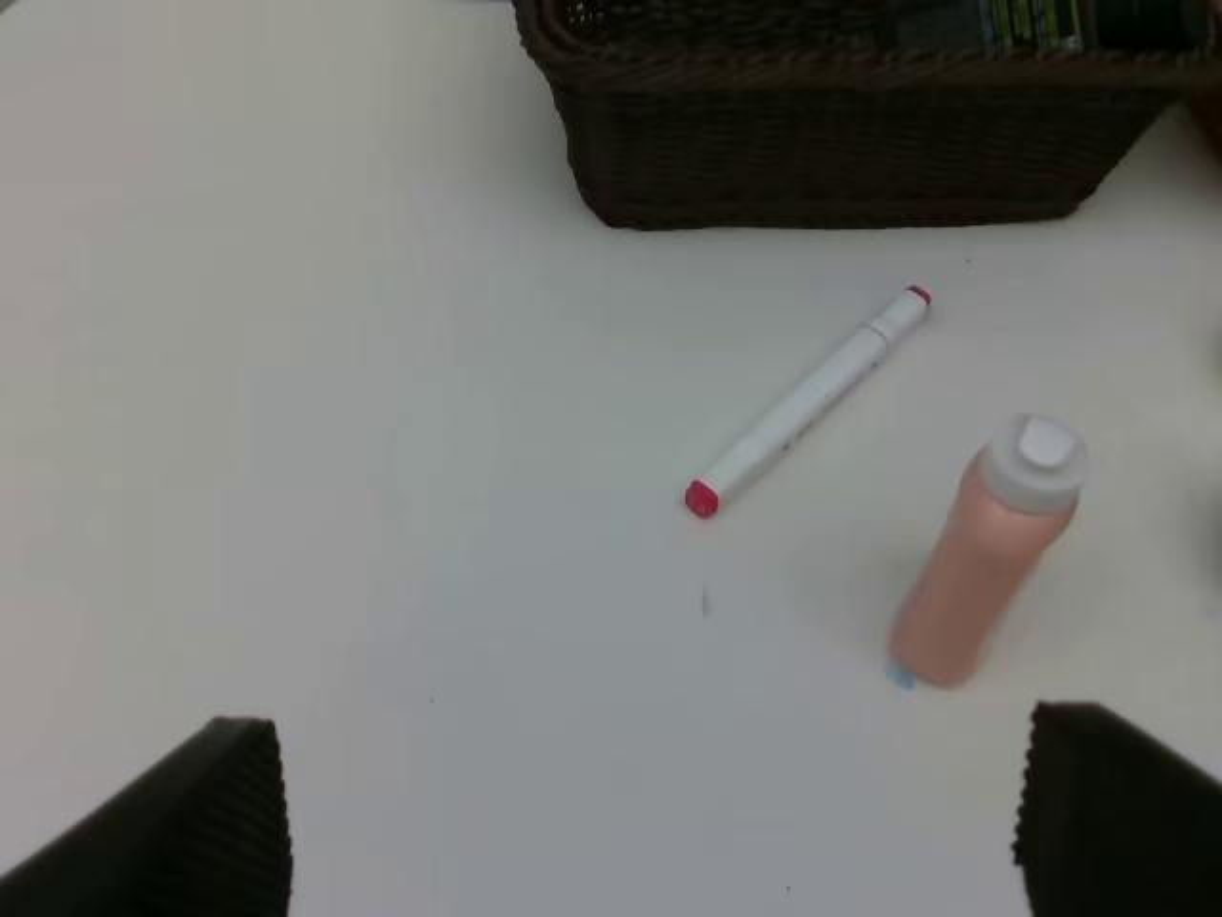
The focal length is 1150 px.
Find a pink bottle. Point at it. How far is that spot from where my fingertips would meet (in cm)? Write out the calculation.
Where the fingertips would meet: pixel (653, 748), depth ≈ 12.4 cm
Pink bottle: pixel (984, 560), depth ≈ 35.5 cm
Ahead = object depth − fingertip depth = 35.5 − 12.4 = 23.1 cm
Right of the fingertips ≈ 10.7 cm
Down from the fingertips ≈ -0.1 cm
Distance = √(ahead² + right² + down²) = √(23.1² + 10.7² + (-0.1)²) = 25.5 cm
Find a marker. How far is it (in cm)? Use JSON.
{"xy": [810, 402], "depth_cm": 46.3}
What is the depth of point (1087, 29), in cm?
52.2
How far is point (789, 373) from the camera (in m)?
0.480
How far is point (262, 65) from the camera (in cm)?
53.3
